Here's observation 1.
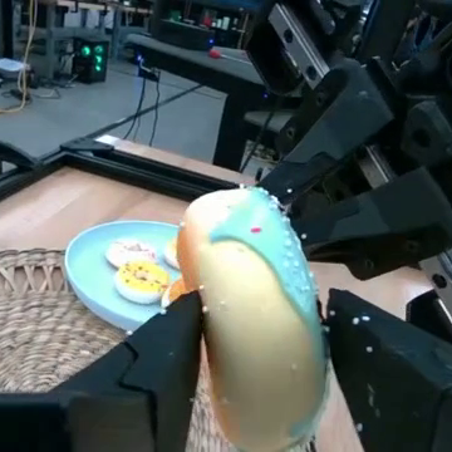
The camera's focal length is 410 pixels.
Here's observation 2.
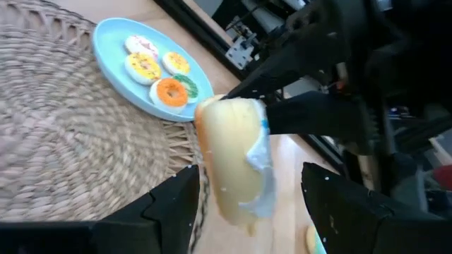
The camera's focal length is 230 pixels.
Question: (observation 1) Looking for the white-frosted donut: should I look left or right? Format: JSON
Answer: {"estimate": "left"}

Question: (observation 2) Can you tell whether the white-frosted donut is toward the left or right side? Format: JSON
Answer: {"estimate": "left"}

